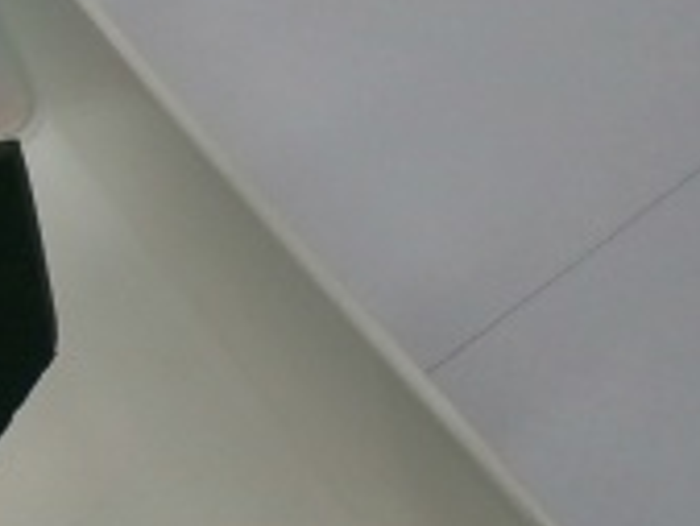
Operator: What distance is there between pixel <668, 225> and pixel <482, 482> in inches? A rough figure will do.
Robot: Straight line: 6 in.
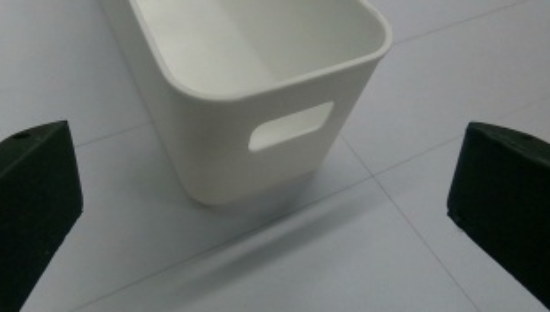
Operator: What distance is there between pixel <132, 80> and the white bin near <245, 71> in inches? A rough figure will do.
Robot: Straight line: 3 in.
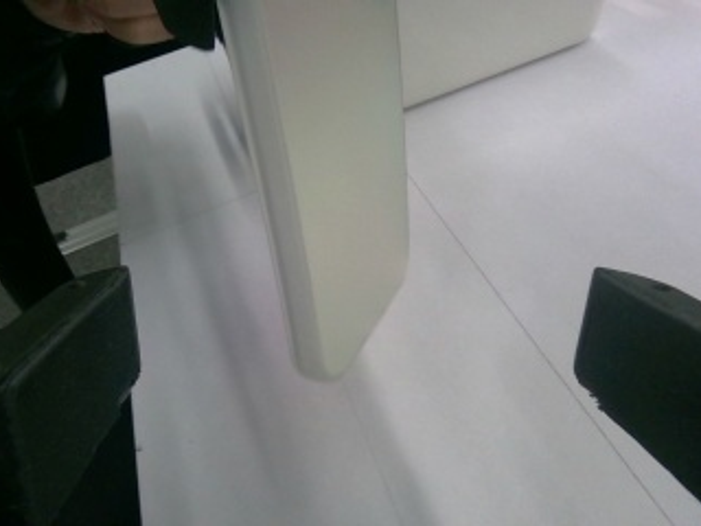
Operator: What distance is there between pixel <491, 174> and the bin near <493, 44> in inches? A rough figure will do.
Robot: Straight line: 4 in.
